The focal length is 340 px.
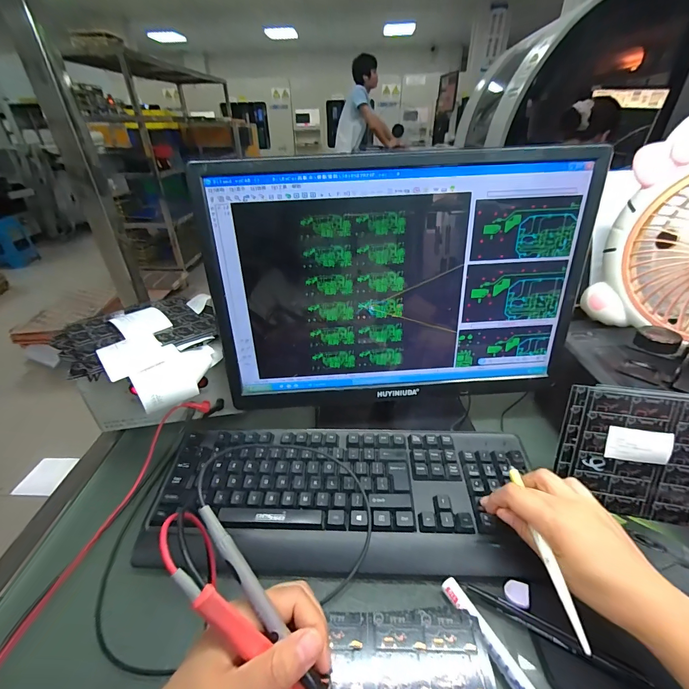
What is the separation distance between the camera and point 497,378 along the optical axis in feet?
1.543

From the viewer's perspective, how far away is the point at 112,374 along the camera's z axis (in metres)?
0.350

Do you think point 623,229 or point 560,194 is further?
point 623,229

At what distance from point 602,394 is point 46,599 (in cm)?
58.9

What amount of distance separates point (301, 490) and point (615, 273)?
0.495m

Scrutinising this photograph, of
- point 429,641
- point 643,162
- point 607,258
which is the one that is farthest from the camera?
point 607,258

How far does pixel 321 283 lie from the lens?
40.0 centimetres

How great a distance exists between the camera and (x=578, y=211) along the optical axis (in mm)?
380

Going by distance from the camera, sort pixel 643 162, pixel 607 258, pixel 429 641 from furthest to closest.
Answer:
pixel 607 258 > pixel 643 162 > pixel 429 641

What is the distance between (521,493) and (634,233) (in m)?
0.368

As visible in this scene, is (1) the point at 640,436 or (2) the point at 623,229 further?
(2) the point at 623,229

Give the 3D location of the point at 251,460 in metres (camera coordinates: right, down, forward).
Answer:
(-0.113, 0.141, 0.414)

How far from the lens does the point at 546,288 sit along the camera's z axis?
1.368ft

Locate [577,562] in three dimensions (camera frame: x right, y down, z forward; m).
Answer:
(0.180, 0.169, 0.264)

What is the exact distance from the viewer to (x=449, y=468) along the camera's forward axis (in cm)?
40.3

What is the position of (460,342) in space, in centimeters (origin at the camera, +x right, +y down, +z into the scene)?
(14.9, -0.3, 44.1)

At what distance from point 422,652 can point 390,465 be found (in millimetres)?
176

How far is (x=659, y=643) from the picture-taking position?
0.230 metres

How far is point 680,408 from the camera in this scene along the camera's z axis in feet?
1.164

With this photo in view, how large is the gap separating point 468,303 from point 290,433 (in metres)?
0.276

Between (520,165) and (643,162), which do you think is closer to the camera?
(520,165)

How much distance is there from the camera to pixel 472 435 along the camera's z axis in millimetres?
446

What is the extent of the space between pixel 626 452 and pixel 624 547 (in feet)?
0.451
